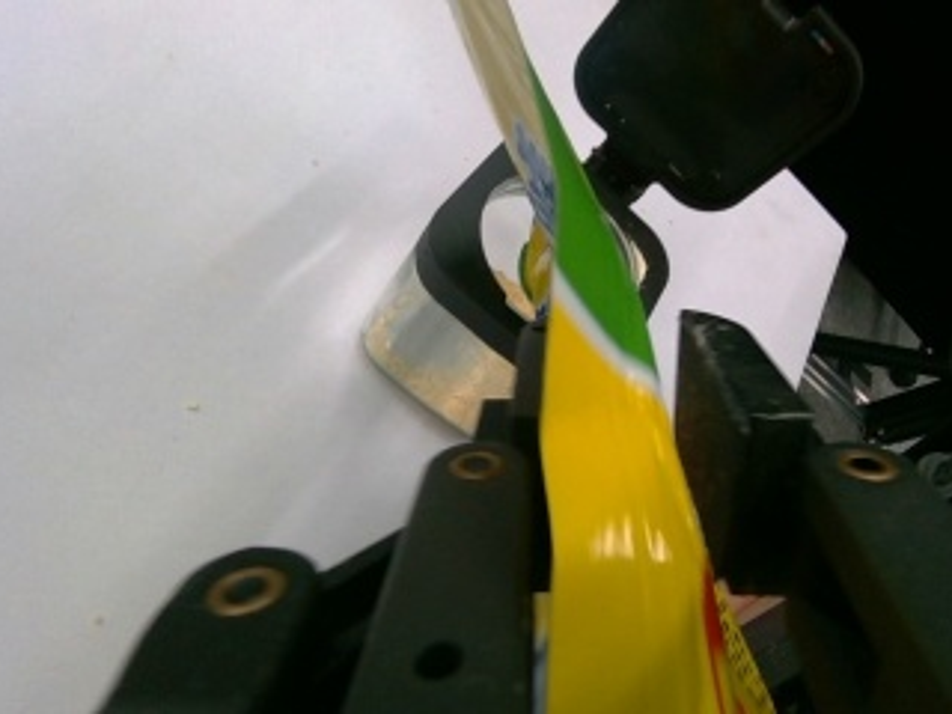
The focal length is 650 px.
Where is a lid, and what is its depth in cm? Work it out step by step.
Location: (715, 90)
Edge pixels: (592, 119), (862, 77)
Span in pixels = sqrt((862 - 592)**2 + (119 - 77)**2) = 273 px
True span ~ 8.4 cm
Depth = focal length * true span / span in pixels = 650 * 8.4 / 273 = 20.0 cm
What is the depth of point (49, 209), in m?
0.208
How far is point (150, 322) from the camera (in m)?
0.212
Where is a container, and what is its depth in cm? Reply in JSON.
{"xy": [441, 343], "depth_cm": 22.1}
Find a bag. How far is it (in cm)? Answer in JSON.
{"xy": [605, 492], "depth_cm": 7.6}
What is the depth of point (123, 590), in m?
0.185
